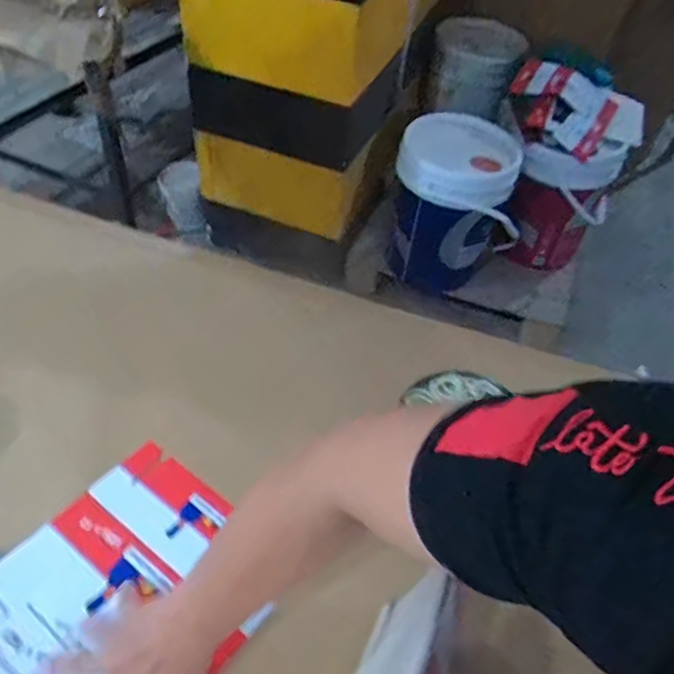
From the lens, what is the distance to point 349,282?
6.140 feet

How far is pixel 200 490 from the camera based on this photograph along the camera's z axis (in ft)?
2.18

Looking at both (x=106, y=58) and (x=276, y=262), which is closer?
(x=106, y=58)

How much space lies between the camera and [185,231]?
6.394 feet

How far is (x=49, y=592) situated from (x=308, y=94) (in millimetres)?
1241

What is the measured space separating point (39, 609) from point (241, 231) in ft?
4.60

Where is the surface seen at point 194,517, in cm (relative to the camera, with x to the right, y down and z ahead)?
(-15.0, 19.0, 64.1)

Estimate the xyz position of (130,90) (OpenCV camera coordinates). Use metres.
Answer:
(-0.743, -0.887, 2.196)

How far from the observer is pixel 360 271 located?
5.991 feet

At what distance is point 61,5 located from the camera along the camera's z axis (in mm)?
1369

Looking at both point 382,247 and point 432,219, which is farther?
point 382,247

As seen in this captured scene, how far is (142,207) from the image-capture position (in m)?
1.98

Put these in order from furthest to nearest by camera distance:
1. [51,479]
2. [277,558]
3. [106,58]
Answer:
[106,58] → [51,479] → [277,558]

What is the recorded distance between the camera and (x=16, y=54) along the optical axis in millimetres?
1503

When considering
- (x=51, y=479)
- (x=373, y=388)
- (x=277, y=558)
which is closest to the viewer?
(x=277, y=558)

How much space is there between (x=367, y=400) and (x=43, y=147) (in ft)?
6.28

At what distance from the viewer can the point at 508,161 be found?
154.4cm

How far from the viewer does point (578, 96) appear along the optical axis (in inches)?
67.65

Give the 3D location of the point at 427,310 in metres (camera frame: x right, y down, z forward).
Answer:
(0.278, -0.081, 1.867)

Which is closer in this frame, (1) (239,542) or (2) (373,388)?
(1) (239,542)

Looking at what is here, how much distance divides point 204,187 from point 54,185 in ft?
1.58

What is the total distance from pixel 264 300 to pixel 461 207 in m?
0.78

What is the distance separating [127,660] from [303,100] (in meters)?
1.33
